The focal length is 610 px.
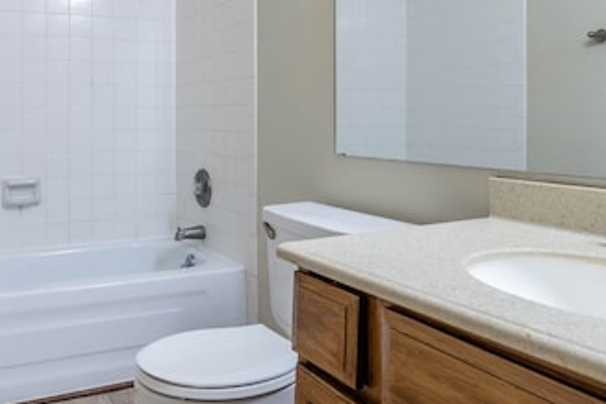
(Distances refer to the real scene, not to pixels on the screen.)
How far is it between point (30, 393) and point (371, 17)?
1754 mm

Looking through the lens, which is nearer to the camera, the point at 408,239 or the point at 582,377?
the point at 582,377

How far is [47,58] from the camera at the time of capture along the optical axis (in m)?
2.77

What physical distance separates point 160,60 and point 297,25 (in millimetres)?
1202

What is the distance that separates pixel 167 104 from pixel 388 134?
164cm

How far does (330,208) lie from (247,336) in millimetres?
472

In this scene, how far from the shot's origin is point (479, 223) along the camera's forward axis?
1.30 metres

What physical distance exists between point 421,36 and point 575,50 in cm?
46

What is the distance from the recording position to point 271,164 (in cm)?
228

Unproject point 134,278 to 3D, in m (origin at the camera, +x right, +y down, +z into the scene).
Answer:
(-0.66, 0.30, 2.32)

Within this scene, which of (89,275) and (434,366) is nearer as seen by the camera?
(434,366)

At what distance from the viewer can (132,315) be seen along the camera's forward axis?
7.60ft

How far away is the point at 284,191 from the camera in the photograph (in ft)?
7.29

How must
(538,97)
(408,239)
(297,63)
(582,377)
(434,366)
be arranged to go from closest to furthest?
(582,377), (434,366), (408,239), (538,97), (297,63)

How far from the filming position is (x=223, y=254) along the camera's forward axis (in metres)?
2.66

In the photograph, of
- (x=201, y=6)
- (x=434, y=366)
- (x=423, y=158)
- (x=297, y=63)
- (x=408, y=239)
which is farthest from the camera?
(x=201, y=6)

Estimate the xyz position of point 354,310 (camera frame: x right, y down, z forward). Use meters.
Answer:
(0.07, 0.15, 0.89)

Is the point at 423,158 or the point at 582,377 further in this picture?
the point at 423,158

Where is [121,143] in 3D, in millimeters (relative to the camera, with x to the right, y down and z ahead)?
(-920, -295, 2986)

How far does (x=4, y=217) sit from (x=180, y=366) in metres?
1.70

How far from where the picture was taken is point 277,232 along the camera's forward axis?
5.98 ft

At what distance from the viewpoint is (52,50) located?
278cm

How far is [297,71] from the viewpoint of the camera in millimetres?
2106
